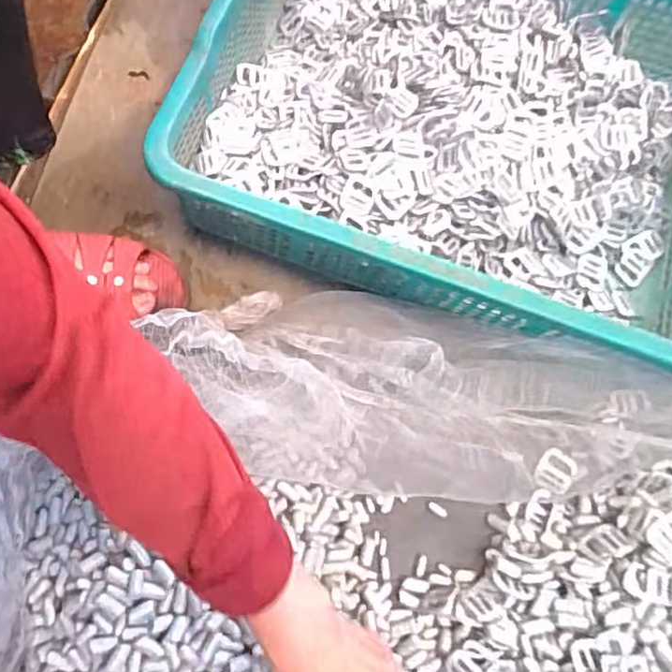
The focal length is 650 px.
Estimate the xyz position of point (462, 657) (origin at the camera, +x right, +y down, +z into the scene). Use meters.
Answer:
(0.081, 0.218, 0.498)

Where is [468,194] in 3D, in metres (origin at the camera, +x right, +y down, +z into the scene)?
(0.106, -0.121, 0.564)

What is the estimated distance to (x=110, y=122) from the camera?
2.003ft

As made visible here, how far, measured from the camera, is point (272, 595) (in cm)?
35.7

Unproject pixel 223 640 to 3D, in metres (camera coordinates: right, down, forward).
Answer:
(-0.078, 0.200, 0.448)

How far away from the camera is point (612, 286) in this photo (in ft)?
2.130

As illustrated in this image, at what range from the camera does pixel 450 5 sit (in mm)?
647

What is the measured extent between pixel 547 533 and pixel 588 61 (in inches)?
17.08

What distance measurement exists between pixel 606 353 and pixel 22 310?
0.427 m

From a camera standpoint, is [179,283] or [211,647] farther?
[179,283]

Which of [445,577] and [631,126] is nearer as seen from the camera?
[445,577]

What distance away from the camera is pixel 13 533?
0.410 m

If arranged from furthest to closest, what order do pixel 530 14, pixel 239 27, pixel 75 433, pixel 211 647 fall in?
pixel 530 14 → pixel 239 27 → pixel 211 647 → pixel 75 433

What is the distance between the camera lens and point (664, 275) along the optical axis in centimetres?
65.1

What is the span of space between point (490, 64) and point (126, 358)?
0.478m

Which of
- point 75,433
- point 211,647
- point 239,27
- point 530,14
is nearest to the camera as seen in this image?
point 75,433

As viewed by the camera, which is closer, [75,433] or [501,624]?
[75,433]

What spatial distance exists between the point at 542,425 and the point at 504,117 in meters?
0.278

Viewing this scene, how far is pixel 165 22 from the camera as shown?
660 mm

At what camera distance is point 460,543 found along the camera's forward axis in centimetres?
55.2

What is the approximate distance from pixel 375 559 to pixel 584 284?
1.007ft

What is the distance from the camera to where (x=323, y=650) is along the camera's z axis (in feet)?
1.239

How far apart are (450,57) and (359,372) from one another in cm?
33.7
